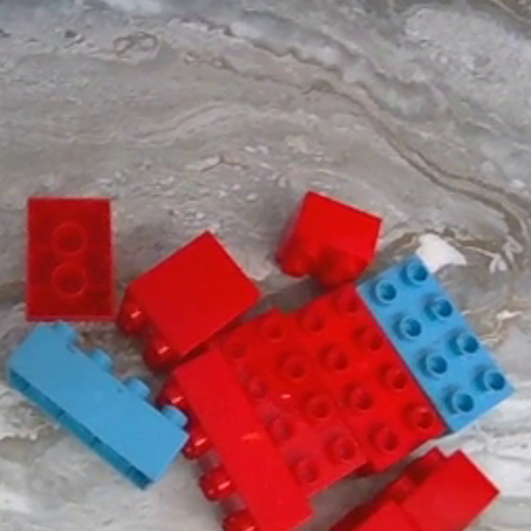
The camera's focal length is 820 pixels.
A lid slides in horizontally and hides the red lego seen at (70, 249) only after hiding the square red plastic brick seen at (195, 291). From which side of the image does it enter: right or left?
Right.
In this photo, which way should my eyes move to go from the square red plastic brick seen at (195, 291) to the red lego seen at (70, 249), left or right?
Left.
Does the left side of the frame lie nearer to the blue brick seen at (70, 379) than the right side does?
Yes.
